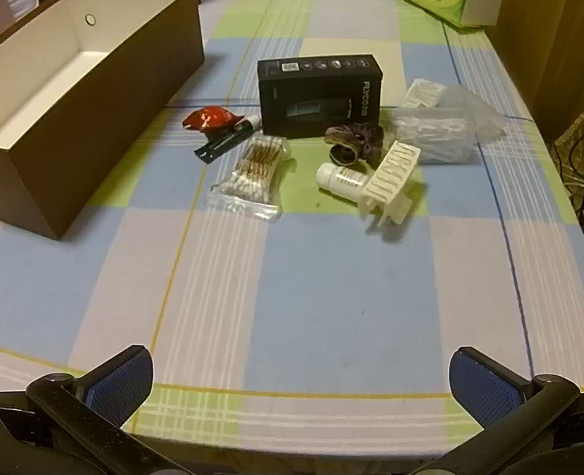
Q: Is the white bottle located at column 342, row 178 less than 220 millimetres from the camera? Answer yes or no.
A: No.
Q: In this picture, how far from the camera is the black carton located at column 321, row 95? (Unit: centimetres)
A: Roughly 45.0 centimetres.
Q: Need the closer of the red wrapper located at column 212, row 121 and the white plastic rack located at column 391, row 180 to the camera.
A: The white plastic rack.
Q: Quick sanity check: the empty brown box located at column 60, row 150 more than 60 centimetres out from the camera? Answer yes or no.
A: No.
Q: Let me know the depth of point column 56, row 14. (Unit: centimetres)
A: Roughly 54.6 centimetres.
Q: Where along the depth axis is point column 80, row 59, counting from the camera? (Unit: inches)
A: Roughly 24.4 inches.
